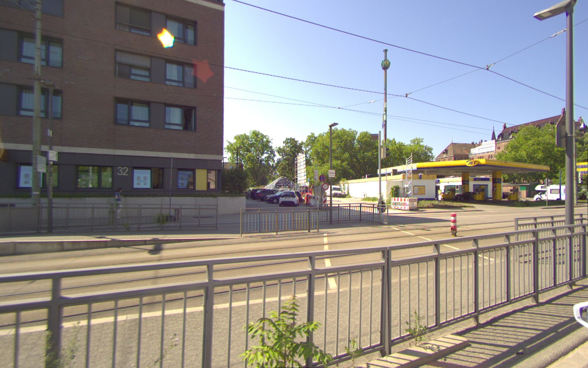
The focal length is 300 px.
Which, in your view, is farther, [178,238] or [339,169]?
[339,169]

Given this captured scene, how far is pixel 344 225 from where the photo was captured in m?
13.3

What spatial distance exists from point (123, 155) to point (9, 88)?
6390 millimetres

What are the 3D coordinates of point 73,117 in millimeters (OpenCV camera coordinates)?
(-13234, -3889, 17865)

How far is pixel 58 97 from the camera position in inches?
705

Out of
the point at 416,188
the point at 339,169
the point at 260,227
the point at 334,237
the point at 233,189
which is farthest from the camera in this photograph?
the point at 339,169

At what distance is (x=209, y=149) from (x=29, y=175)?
9829mm

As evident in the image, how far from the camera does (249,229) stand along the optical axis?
10.9m

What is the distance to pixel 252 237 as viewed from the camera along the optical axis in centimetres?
1019

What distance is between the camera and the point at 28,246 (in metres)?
7.83

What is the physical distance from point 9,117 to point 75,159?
3598mm

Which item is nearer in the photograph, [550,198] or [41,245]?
[41,245]

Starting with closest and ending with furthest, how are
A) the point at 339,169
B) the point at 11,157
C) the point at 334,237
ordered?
the point at 334,237 → the point at 11,157 → the point at 339,169

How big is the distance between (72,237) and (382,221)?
12388 mm

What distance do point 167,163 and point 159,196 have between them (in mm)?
2471

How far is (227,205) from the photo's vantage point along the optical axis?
21.2m

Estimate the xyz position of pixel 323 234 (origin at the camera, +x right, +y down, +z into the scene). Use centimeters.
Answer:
(99, 167, 1090)

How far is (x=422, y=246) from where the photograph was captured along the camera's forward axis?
27.9 ft

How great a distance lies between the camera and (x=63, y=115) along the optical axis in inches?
696

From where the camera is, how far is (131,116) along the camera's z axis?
19.9 meters

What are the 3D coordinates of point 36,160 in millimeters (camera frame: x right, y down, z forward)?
(-12416, -1171, 14398)

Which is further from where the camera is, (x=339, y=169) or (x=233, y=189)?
(x=339, y=169)

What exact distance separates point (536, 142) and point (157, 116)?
88.5 meters
